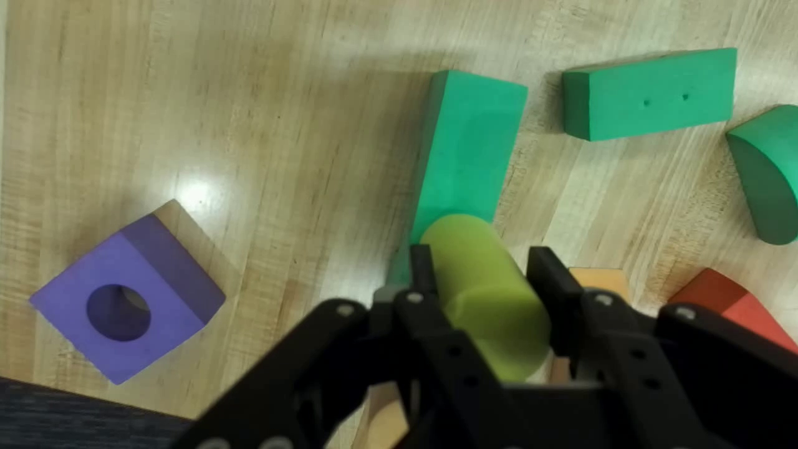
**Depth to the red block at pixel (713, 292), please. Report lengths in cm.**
I'd say 29.2 cm.

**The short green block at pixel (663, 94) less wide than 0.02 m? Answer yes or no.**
No.

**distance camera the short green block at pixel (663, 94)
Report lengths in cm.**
The short green block at pixel (663, 94) sits about 23.9 cm away.

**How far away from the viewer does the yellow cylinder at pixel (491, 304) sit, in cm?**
14.4 cm.

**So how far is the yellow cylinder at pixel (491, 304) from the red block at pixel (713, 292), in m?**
About 0.226 m, straight-line.

